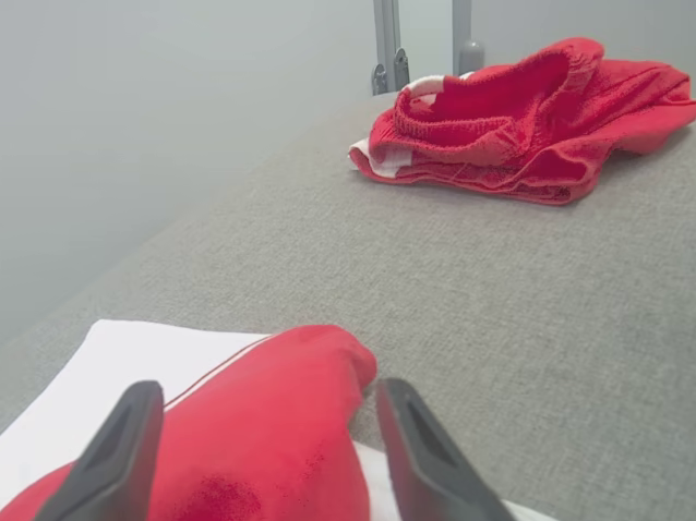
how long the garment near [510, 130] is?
Best guess, 19.9 centimeters.
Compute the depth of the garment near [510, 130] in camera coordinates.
Estimated at 27.7 centimeters.
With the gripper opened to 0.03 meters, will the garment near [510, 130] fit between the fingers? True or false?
False
